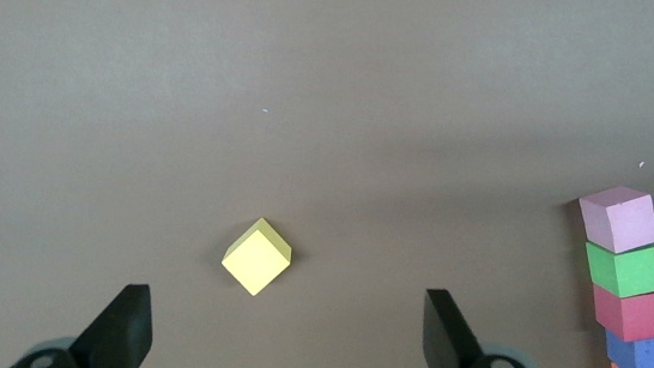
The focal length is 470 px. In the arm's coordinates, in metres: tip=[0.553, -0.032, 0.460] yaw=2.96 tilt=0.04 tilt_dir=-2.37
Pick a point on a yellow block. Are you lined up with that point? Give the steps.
Yellow block: at (256, 257)
Going straight down, the gripper lands at: (303, 163)
Gap right in the image ≈ -0.059 m
Gap up in the image ≈ -0.109 m
Image right, in the arm's axes = (cos(yaw), sin(yaw)) = (cos(2.96), sin(2.96)) = (-0.984, 0.181)
Image up, in the arm's axes = (-sin(yaw), cos(yaw)) = (-0.181, -0.984)
Move = gap right × image right + gap up × image up = -0.059 × (-0.984, 0.181) + (-0.109) × (-0.181, -0.984) = (0.078, 0.097) m
New position = tip + move = (0.553, -0.032) + (0.078, 0.097) = (0.631, 0.065) m
Length of the move = √(0.078² + 0.097²) = 0.124 m
Lined up (within 0.02 m)? 0.124 ≥ 0.02, so no
